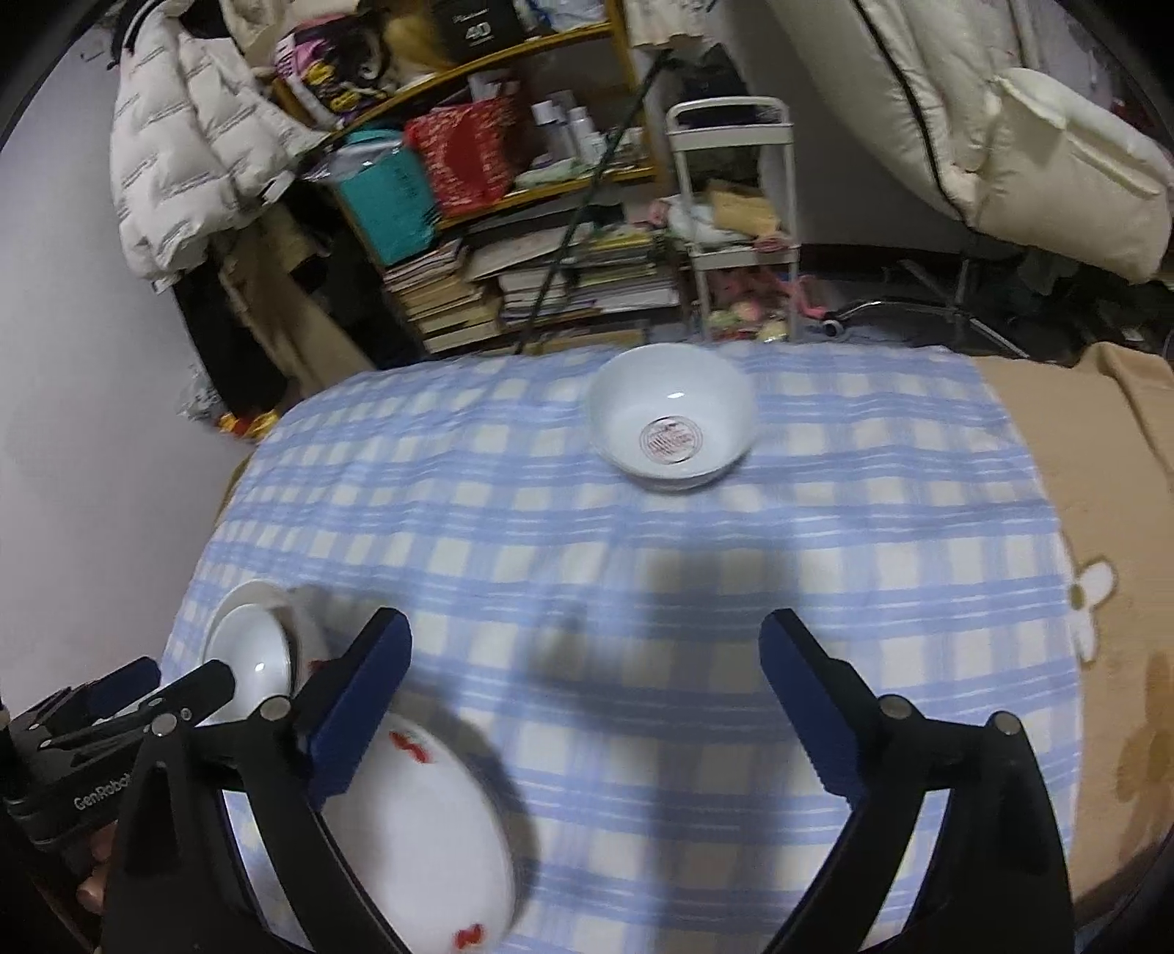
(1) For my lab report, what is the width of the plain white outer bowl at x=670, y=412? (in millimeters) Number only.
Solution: 112
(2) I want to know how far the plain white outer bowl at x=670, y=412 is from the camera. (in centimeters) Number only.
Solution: 33.1
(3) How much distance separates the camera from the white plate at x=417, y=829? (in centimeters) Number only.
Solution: 20.7
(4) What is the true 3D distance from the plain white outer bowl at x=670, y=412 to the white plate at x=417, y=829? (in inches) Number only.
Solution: 13.4
